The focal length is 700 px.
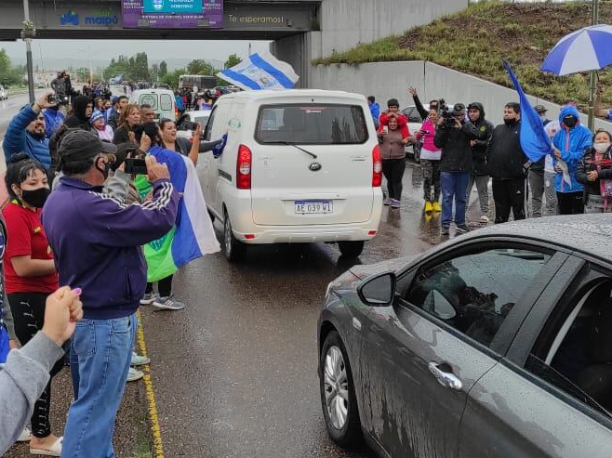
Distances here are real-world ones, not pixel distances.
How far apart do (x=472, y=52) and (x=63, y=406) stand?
28.1m

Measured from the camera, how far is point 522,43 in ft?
99.9

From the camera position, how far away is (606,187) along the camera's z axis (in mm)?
8283

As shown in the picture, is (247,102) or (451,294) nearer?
(451,294)

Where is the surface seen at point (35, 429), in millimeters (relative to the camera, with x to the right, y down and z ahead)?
(-1550, 1150, 4020)

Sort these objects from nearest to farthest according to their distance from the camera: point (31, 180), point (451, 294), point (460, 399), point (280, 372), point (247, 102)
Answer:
point (460, 399) < point (451, 294) < point (31, 180) < point (280, 372) < point (247, 102)

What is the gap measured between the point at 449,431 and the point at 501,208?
7.42 meters

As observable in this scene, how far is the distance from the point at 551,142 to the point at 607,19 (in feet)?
81.5

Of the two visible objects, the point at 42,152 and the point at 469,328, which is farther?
the point at 42,152

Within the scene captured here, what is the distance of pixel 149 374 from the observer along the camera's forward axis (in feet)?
17.1

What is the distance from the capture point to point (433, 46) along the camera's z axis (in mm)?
32009

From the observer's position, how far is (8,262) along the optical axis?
3.87 m

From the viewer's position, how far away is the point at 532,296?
2.64 m

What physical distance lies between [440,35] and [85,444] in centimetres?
3313

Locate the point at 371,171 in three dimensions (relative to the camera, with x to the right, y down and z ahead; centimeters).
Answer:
(73, -65, 786)

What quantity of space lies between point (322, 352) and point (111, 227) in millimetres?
1786

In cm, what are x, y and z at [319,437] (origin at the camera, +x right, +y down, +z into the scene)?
(8, 126, 428)

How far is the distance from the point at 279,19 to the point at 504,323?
36597 mm

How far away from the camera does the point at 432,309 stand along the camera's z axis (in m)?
3.29

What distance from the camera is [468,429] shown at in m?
2.61

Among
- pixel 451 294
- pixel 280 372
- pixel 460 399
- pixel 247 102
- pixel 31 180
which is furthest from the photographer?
pixel 247 102

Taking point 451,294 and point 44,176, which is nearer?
point 451,294

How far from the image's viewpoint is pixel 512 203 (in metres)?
9.73
